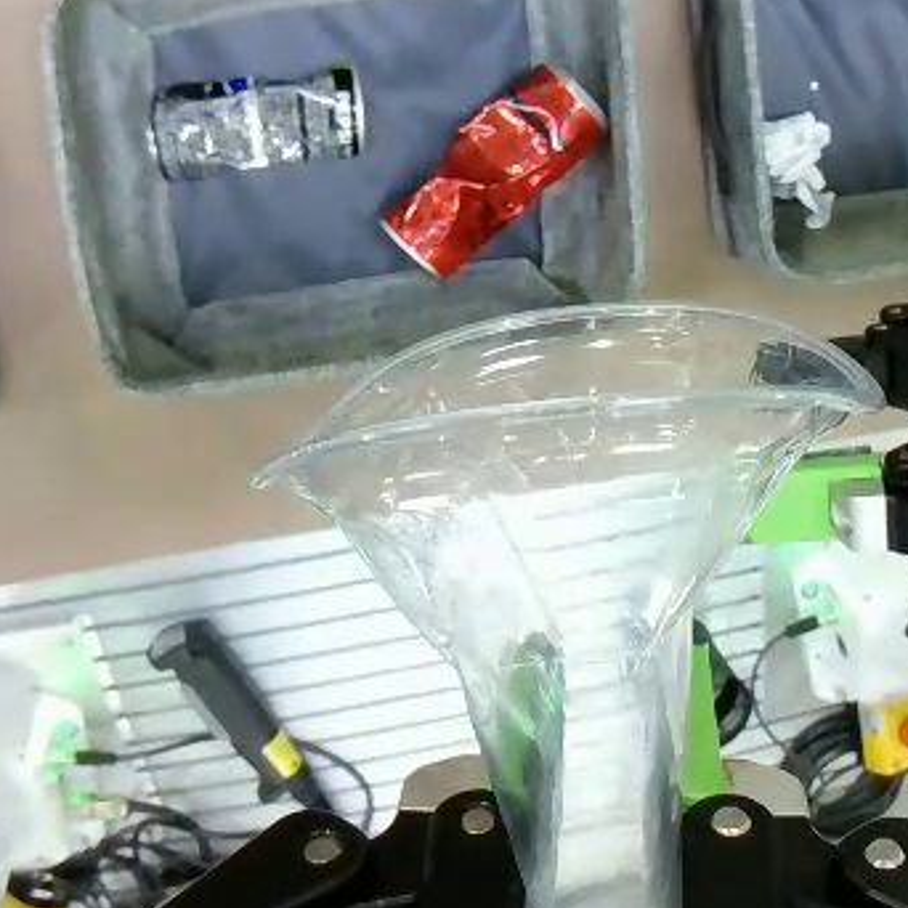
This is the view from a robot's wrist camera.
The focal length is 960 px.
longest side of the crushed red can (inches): 4.9
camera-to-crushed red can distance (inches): 19.0
